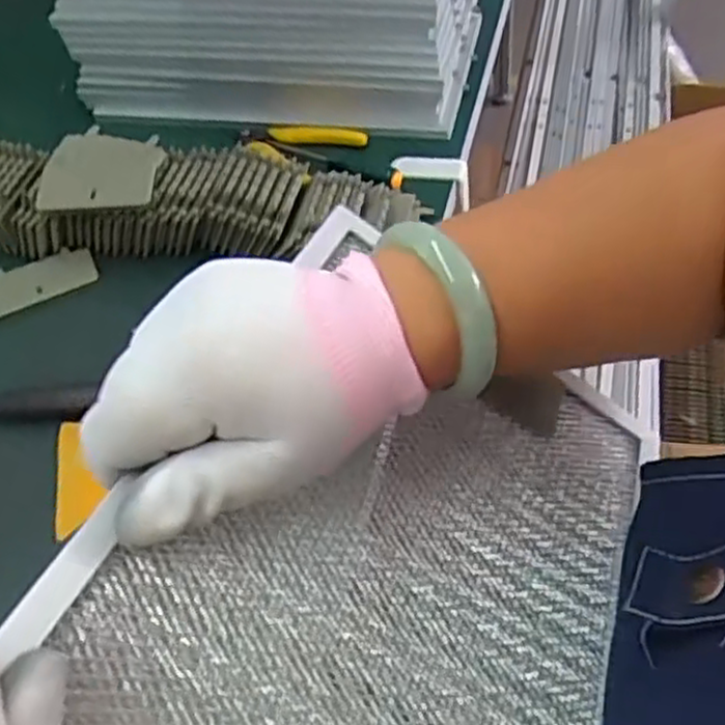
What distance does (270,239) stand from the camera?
0.573 meters

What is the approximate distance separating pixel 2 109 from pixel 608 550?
0.784 meters

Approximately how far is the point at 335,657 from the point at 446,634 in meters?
0.047

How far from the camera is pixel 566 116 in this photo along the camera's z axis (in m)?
0.927

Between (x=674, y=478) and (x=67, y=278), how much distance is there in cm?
47.6

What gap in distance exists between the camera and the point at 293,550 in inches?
11.39

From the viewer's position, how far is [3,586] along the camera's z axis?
44.1 centimetres

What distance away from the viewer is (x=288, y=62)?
0.672 meters

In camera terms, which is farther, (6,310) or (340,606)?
(6,310)

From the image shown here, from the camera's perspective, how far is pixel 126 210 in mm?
589

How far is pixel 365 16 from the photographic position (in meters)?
0.629

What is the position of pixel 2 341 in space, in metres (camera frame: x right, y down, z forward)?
(-0.254, -0.014, 0.577)

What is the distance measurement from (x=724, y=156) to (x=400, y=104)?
39.8 centimetres

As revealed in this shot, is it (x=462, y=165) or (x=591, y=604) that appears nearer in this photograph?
(x=591, y=604)

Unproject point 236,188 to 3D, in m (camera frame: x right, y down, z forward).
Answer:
(-0.092, -0.129, 0.597)

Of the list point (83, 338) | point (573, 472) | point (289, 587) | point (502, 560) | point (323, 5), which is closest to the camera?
point (289, 587)

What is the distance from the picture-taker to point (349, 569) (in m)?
0.296

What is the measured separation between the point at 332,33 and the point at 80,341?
0.315 meters

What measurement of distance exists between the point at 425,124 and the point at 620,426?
0.375m

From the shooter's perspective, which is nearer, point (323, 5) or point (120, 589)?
point (120, 589)

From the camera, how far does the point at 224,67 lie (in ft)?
2.271

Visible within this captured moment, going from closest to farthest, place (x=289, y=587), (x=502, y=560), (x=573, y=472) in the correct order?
(x=289, y=587)
(x=502, y=560)
(x=573, y=472)

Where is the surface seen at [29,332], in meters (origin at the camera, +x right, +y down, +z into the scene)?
(-0.236, -0.021, 0.578)
